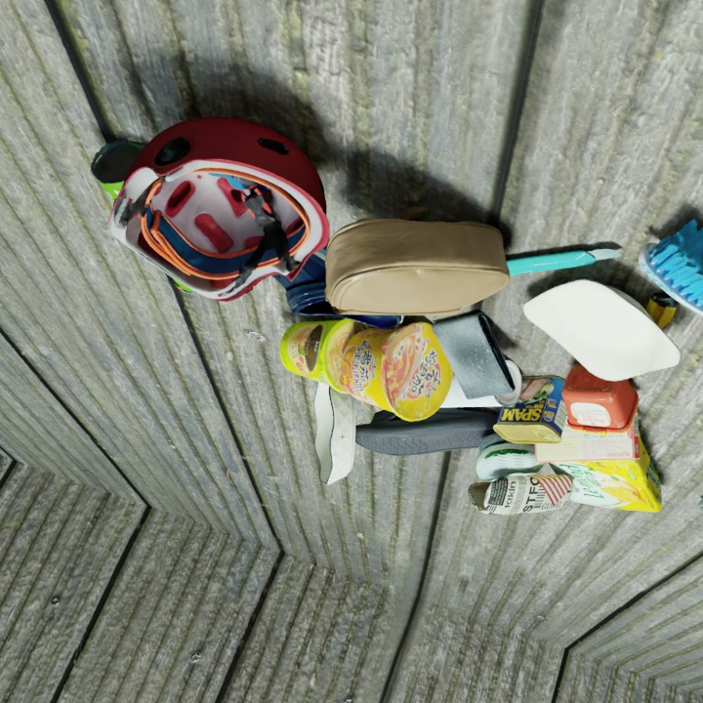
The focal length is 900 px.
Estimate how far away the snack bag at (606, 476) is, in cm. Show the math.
Opposite edges: (551, 462), (653, 462)
Actual size ≈ 16.3 cm
Size in the image = 653 − 551 = 102 px
Distance = focal length × actual size ÷ size in the image = 900 × 16.3 ÷ 102 = 143.8 cm
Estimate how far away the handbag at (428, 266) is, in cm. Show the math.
Opposite edges: (326, 266), (509, 270)
Actual size ≈ 20.4 cm
Size in the image = √((509 − 326)² + (270 − 266)²) = 183 px
Distance = focal length × actual size ÷ size in the image = 900 × 20.4 ÷ 183 = 100.3 cm
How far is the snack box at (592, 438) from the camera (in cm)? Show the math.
Opposite edges: (534, 445), (638, 437)
Actual size ≈ 15.1 cm
Size in the image = √((638 − 534)² + (445 − 437)²) = 104 px
Distance = focal length × actual size ÷ size in the image = 900 × 15.1 ÷ 104 = 130.7 cm
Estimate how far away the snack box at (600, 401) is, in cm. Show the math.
Opposite edges: (562, 397), (637, 397)
Actual size ≈ 10.2 cm
Size in the image = 637 − 562 = 75 px
Distance = focal length × actual size ÷ size in the image = 900 × 10.2 ÷ 75 = 122.4 cm
